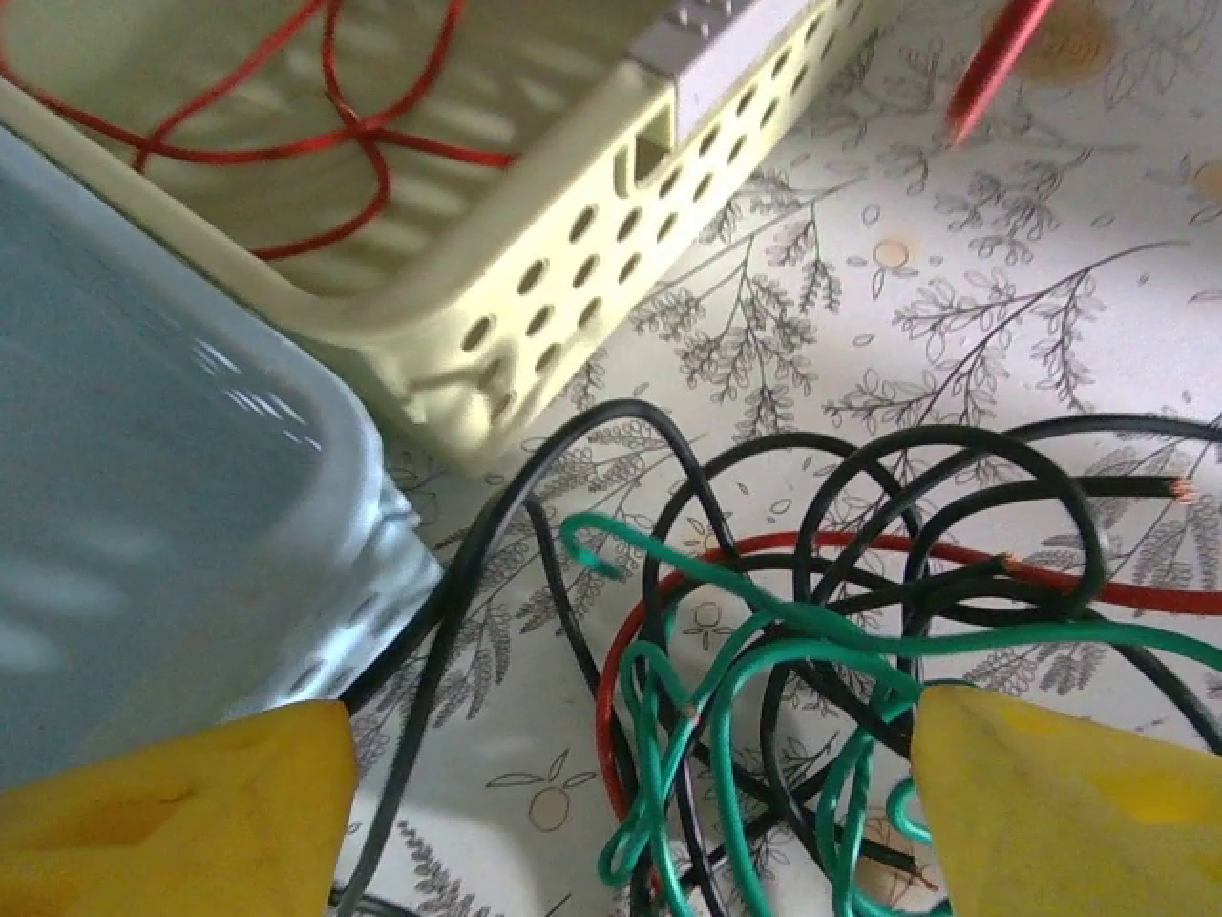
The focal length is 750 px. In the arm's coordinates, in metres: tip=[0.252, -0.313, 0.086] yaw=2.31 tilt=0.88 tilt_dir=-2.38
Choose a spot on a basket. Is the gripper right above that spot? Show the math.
Basket: pixel (472, 335)
Going straight down, the gripper lands at: (638, 750)
Error right in the image ≈ -0.027 m
Error up in the image ≈ 0.068 m
Image right, in the arm's axes = (cos(yaw), sin(yaw)) = (cos(2.31), sin(2.31)) = (-0.674, 0.739)
Image up, in the arm's axes = (-sin(yaw), cos(yaw)) = (-0.739, -0.674)
Move = error right · image right + error up · image up = -0.027 · (-0.674, 0.739) + 0.068 · (-0.739, -0.674) = (-0.032, -0.066) m
Goal = tip + move = (0.252, -0.313) + (-0.032, -0.066) = (0.220, -0.379) m
Distance to move = √((-0.032)² + (-0.066)²) = 0.073 m
Lined up (within 0.02 m)? 0.073 ≥ 0.02, so no
